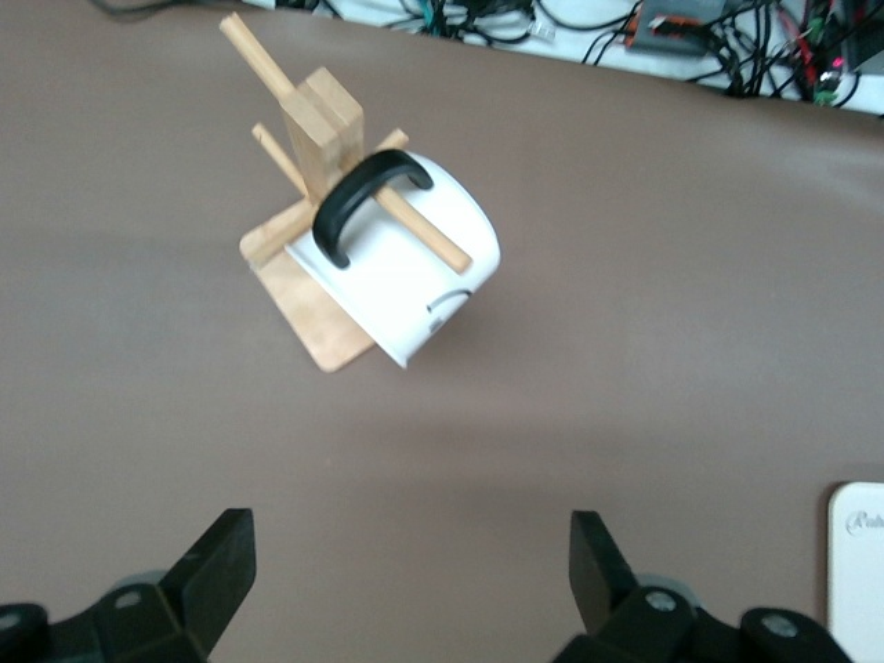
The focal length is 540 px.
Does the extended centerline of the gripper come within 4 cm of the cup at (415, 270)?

no

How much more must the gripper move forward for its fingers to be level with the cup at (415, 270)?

114 mm from the fingertips.

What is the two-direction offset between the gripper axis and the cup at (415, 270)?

You'd move 6 mm left and 86 mm up.

